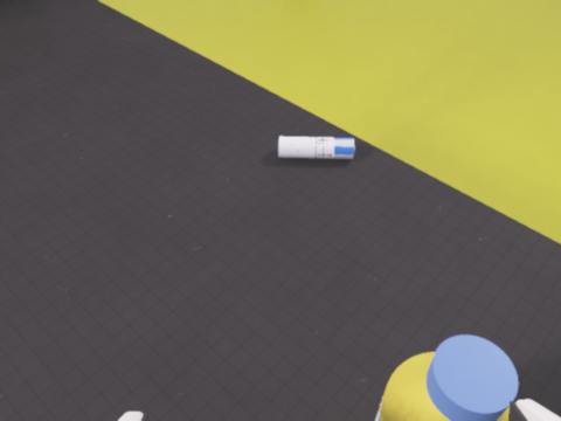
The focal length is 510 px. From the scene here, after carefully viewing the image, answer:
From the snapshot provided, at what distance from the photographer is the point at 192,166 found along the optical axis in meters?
0.44

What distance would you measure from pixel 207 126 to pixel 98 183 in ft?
0.37

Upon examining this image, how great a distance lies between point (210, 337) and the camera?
32.8 cm

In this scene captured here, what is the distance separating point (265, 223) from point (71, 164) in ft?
0.61

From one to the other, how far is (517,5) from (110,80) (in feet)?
8.33

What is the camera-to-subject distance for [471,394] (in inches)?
6.95

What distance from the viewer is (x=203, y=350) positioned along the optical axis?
12.67 inches

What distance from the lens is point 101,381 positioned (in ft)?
1.01

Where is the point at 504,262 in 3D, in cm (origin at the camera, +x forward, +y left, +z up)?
(36.8, -16.3, -3.8)

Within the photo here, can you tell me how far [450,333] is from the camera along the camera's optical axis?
1.076ft

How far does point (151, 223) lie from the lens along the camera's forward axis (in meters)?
0.40

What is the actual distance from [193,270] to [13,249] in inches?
5.40

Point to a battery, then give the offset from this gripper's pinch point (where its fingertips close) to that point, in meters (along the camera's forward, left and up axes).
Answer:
[316, 147], offset (0.288, -0.016, 0.115)

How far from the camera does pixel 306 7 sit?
8.166ft

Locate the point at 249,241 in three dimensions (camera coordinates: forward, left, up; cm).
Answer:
(38.4, 2.3, -2.3)
